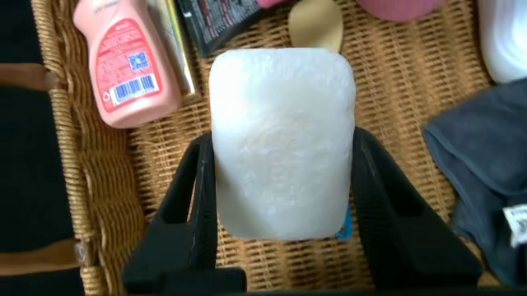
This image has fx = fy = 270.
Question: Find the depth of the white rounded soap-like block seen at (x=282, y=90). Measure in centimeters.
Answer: Depth: 10 cm.

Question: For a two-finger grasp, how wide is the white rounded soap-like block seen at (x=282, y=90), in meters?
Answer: I'd estimate 0.05 m.

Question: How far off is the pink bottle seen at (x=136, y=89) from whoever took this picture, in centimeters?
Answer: I'd estimate 17 cm.

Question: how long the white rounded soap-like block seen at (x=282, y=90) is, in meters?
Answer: 0.08 m or so.

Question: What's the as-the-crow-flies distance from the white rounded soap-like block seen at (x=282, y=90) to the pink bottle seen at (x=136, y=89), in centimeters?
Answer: Around 11 cm.

